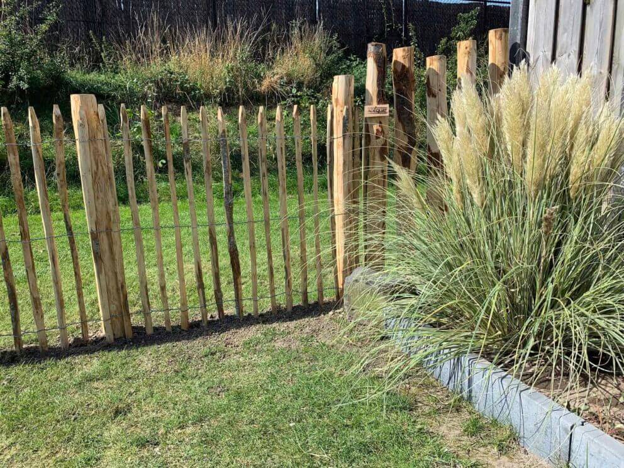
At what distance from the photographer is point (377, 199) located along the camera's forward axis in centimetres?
356

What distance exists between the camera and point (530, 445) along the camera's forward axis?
7.40 ft

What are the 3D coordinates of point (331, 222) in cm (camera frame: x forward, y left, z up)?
(384, -14, 8)

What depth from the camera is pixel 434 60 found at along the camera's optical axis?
11.3 ft

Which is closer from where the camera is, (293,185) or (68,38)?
(293,185)

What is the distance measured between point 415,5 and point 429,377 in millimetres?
11339

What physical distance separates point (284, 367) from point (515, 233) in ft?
4.83

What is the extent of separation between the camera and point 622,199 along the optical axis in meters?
2.61

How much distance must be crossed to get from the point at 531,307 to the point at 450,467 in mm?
820

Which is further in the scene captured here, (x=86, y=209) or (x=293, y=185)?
(x=293, y=185)

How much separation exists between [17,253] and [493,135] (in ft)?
14.5

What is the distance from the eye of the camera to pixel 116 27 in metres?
10.1

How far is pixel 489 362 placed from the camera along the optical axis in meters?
2.51

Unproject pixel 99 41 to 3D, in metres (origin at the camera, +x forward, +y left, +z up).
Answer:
(9.96, 3.96, 3.57)

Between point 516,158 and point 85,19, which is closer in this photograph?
point 516,158

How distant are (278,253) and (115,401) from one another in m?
2.44

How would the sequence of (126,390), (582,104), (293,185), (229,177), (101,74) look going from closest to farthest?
(582,104)
(126,390)
(229,177)
(293,185)
(101,74)

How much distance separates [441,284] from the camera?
270 cm

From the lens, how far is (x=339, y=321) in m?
3.62

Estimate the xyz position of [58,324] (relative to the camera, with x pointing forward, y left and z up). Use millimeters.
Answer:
(3531, 1674, -595)

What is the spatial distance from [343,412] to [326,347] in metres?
0.70

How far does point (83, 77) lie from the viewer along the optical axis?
8.79 metres

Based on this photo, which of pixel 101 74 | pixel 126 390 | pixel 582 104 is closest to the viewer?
pixel 582 104
